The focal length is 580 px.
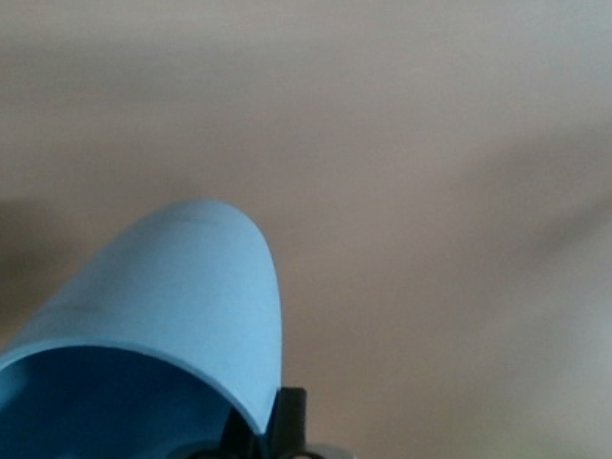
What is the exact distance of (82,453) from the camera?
16.2 cm

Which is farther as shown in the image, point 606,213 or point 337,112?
point 606,213

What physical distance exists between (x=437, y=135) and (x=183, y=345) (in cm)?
35.5

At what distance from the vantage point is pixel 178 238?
166mm

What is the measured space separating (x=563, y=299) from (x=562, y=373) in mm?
101

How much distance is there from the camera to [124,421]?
179 millimetres

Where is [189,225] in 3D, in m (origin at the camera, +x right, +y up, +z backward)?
(-0.036, 0.001, -0.177)

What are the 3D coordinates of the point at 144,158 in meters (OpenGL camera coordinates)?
(-0.083, 0.037, -0.294)

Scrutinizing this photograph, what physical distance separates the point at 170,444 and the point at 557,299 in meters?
0.55

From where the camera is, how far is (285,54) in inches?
13.26

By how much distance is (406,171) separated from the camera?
0.42 m

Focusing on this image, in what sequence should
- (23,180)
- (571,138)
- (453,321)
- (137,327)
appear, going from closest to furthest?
(137,327), (23,180), (453,321), (571,138)

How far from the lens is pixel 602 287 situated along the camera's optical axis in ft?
2.30

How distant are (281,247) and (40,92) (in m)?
0.17

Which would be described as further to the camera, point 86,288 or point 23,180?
point 23,180

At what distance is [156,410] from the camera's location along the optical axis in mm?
187

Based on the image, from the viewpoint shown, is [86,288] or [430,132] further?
[430,132]

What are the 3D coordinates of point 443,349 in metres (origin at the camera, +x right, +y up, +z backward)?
(0.120, -0.105, -0.504)

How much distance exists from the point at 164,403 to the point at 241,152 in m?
0.17

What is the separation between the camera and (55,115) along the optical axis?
26.3 cm

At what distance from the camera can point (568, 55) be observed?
1.776ft

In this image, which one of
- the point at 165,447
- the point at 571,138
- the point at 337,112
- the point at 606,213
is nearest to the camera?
the point at 165,447

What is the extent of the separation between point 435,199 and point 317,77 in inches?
6.13
